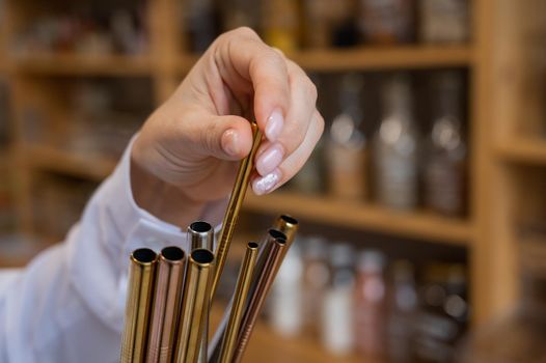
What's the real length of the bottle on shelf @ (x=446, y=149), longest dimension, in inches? 9.6 inches
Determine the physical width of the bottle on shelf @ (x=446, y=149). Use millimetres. 66 millimetres
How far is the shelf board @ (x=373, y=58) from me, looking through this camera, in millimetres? 1805 millimetres
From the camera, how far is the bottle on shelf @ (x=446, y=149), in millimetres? 1760 millimetres
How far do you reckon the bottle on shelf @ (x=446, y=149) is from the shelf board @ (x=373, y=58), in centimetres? 20.8 centimetres
